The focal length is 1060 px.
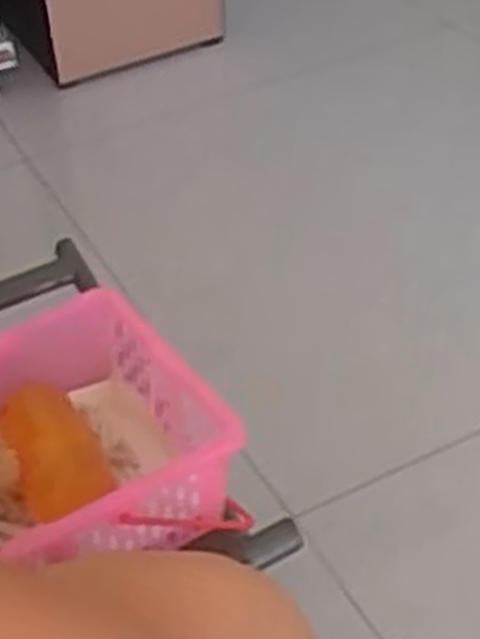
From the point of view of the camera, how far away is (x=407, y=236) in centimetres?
147.7

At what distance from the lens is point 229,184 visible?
1.621m

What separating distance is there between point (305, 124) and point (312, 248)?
0.877ft

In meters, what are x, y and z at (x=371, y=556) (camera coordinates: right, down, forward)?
(0.128, 0.232, 1.035)

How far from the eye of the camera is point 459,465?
1.112m

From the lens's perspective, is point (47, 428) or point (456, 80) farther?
point (456, 80)

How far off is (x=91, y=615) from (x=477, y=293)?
104.7cm

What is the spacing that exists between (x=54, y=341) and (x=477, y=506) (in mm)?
497

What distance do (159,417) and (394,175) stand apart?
887 mm

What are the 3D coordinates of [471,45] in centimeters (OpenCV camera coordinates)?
(39.2, -46.5, 182.7)

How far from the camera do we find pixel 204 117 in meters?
1.698

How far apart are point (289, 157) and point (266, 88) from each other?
0.141 m

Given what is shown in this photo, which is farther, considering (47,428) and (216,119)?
(216,119)

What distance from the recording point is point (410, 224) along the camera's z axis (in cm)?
149.7

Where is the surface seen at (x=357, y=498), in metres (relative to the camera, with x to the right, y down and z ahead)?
(0.120, 0.182, 1.079)

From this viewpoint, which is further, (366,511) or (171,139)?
(171,139)

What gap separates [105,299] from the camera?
2.675 ft

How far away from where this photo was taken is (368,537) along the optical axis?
1.049m

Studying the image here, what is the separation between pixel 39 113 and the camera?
1.706m

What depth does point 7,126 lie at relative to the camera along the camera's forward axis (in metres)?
1.697

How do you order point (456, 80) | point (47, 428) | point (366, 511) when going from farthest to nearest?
point (456, 80) → point (366, 511) → point (47, 428)

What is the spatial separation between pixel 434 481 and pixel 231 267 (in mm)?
516

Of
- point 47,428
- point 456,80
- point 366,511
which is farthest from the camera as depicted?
point 456,80
